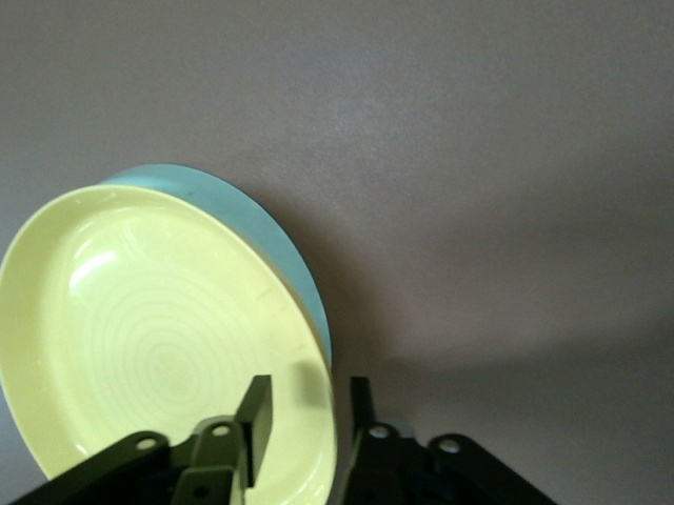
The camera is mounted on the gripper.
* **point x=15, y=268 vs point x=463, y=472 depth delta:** 9.4 cm
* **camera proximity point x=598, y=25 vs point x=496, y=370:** Point x=598, y=25
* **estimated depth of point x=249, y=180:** 18.9 cm
